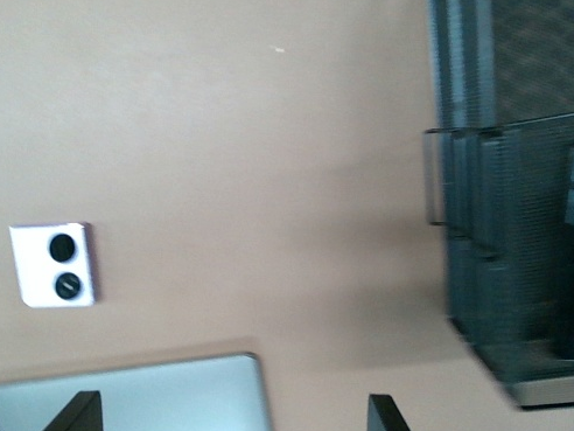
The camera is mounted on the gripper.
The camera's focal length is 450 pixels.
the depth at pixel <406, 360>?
47.4 cm
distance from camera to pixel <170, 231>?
45.4 cm
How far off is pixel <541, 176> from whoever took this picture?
31.0 cm
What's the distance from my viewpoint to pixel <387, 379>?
47.7 cm
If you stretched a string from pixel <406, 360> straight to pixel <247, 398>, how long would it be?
17.4 cm
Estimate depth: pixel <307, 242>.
45.3 cm
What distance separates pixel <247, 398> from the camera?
47.5 cm
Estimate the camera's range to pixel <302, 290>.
46.2 cm
